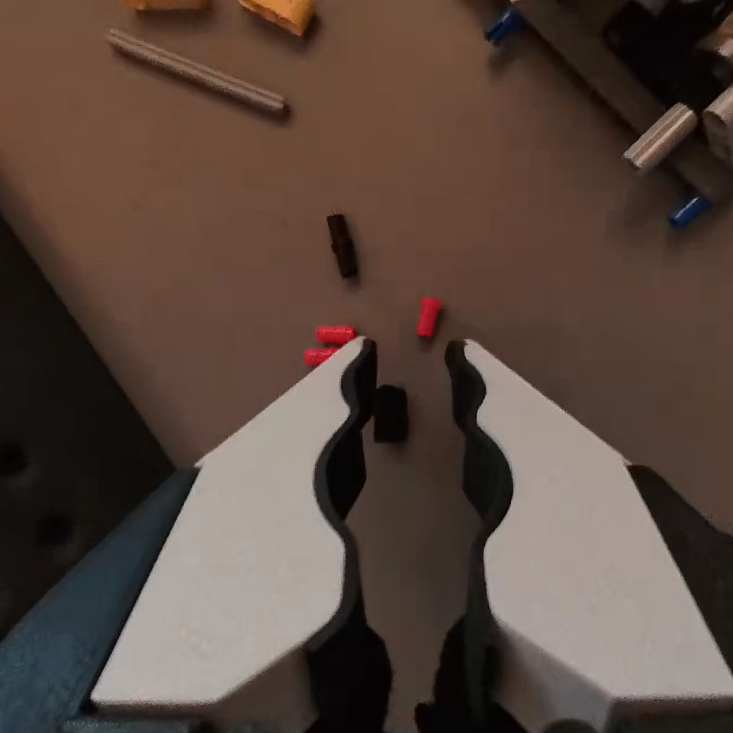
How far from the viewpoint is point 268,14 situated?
6.81 inches

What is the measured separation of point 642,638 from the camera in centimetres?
6.5

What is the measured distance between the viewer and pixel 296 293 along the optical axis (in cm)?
17.1

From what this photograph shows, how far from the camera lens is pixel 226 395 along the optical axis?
174mm

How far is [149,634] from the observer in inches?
2.76

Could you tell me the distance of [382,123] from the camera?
0.551 ft

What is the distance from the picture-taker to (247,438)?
0.102 m

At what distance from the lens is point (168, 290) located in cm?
18.0
